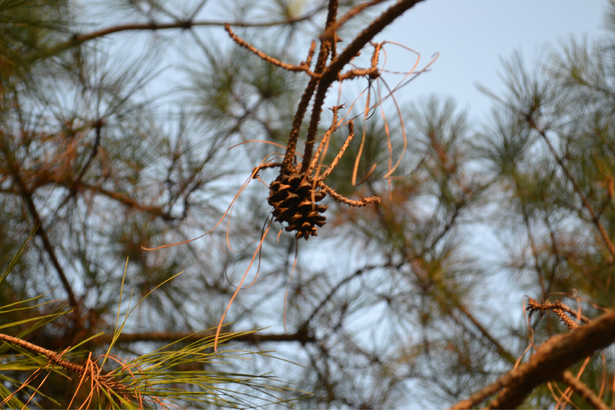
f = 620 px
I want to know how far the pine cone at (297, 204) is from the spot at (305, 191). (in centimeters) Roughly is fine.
I get 1cm.
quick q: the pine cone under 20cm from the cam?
No
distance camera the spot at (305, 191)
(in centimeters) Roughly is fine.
Maybe 47cm.
